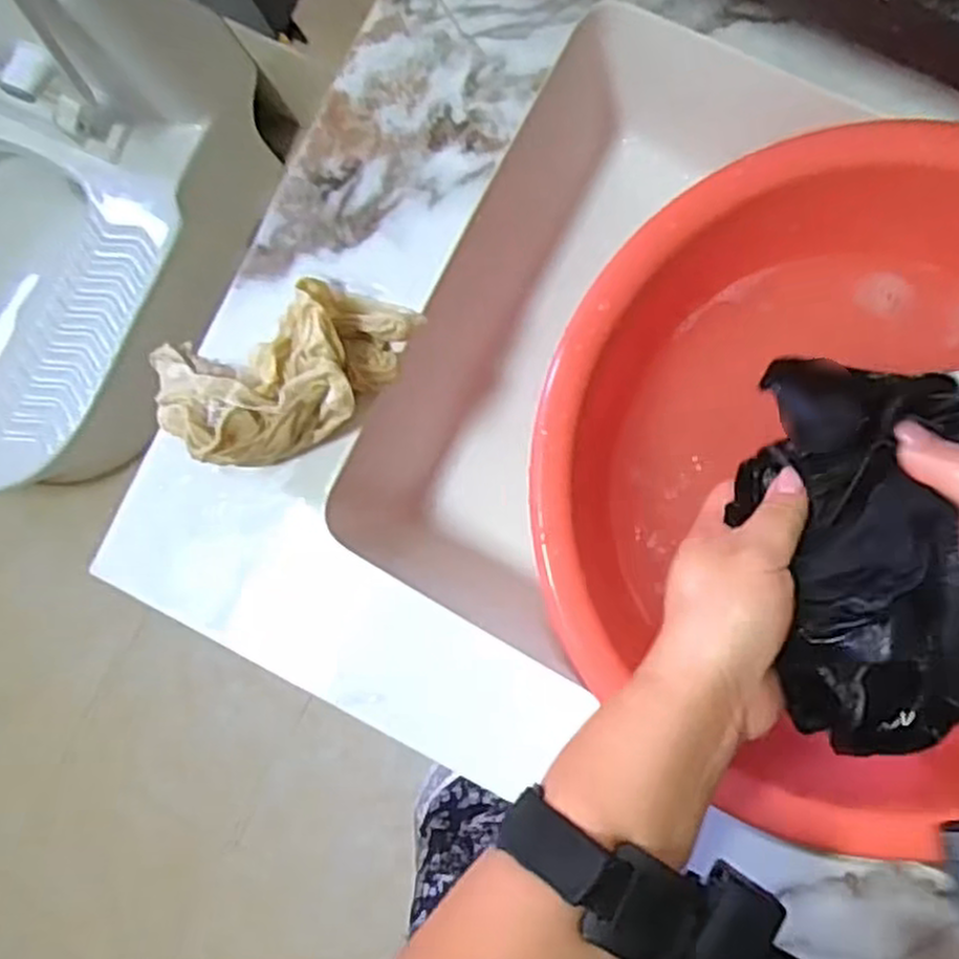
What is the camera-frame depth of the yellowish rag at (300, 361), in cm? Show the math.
Edges: (162, 431), (413, 312)
True span across the view ≈ 13.7 cm
Span in the image = √((413 − 162)² + (431 − 312)²) = 278 px
Focal length ≈ 800 px
Depth = focal length × true span / span in the image = 800 × 13.7 / 278 = 39.4 cm
